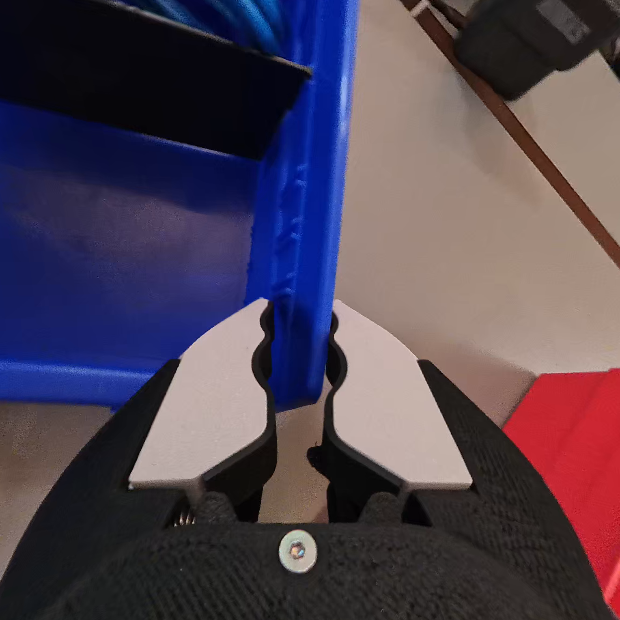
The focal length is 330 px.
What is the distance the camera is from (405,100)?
266 millimetres

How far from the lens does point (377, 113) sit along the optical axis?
255mm

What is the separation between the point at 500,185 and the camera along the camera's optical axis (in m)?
0.292

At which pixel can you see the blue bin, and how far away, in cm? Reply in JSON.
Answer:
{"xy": [303, 187], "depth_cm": 13.8}

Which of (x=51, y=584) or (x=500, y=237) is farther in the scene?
(x=500, y=237)

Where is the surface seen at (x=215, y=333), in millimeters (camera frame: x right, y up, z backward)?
(-31, -8, -104)

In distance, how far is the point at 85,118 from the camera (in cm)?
17.4

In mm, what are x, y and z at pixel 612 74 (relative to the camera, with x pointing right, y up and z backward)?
(318, 248, -368)

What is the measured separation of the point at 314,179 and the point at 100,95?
0.384 ft

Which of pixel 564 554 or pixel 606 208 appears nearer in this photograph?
pixel 564 554

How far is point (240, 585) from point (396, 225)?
0.240 m

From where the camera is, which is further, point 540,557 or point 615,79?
point 615,79

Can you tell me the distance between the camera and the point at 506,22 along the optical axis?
24.6 cm

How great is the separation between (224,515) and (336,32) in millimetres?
162

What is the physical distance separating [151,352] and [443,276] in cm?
21.4

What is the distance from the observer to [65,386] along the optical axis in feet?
0.370

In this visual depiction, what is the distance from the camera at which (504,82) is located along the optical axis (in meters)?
0.288

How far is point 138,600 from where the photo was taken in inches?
1.67
